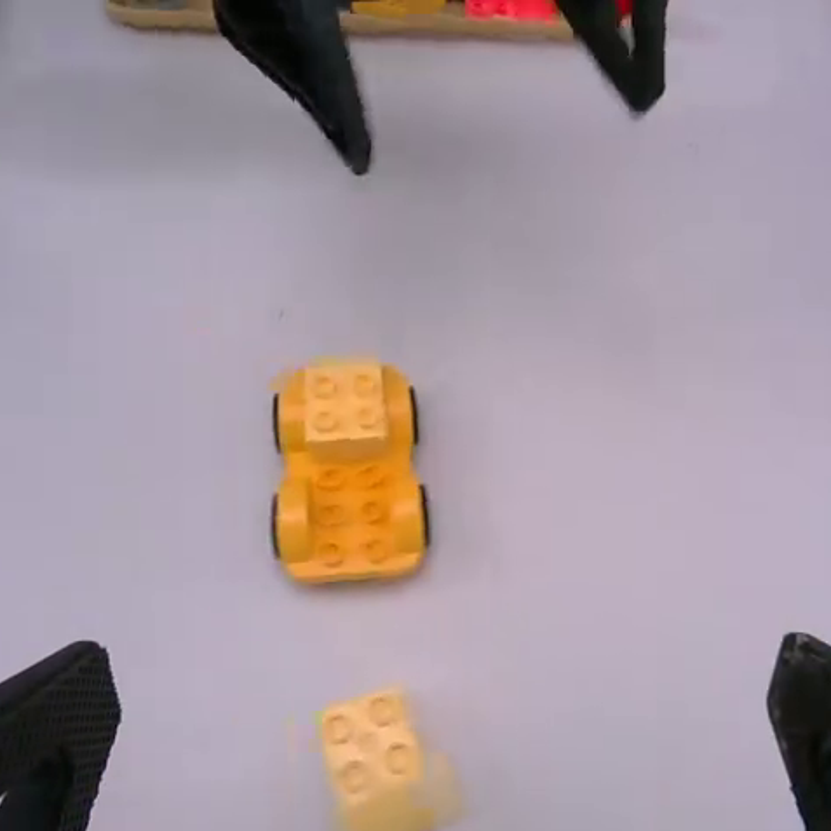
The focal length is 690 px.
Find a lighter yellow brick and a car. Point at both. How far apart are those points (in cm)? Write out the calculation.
Lighter yellow brick: at (344, 410), depth ≈ 27.1 cm
Car: at (351, 525), depth ≈ 26.7 cm
Difference in the image plane ≈ 4.5 cm
Depth difference = 27.1 - 26.7 = 0.4 cm
Straight-line distance = √(difference in the image plane² + depth difference²) = √(4.5² + 0.4²) = 4.5 cm
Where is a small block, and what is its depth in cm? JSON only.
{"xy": [373, 751], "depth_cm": 22.9}
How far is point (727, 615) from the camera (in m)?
0.278
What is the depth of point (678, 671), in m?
0.266
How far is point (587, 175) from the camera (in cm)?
40.1
